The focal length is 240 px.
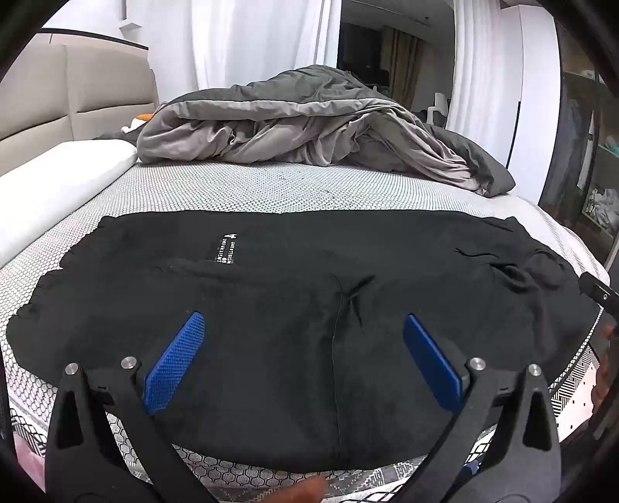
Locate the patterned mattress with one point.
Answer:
[271, 186]

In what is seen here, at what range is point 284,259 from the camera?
299 millimetres

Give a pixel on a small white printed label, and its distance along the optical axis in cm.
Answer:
(224, 250), 30.5 cm

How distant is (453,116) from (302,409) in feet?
9.429

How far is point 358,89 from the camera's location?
0.674 metres

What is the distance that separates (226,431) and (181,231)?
11.34 inches

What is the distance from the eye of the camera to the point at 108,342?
0.159 metres

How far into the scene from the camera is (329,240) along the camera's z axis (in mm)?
356

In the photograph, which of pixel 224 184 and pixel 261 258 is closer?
pixel 261 258

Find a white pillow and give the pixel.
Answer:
[58, 186]

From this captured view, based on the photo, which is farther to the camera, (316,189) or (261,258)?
(316,189)

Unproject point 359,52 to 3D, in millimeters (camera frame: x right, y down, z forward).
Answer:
(857, -3045, 2667)

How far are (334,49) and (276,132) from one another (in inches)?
56.05

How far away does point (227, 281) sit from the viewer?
24.8 cm

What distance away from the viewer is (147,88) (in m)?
1.317

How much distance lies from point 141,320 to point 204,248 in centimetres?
13.5

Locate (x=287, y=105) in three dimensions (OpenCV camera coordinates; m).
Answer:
(-0.047, -0.431, 0.617)

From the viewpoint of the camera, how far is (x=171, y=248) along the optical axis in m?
0.293

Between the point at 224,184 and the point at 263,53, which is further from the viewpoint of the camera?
the point at 263,53

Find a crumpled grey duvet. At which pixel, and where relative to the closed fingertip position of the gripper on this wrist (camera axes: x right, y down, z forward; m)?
(310, 132), offset (0.023, -0.421, 0.585)

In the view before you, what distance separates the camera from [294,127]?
68.2cm
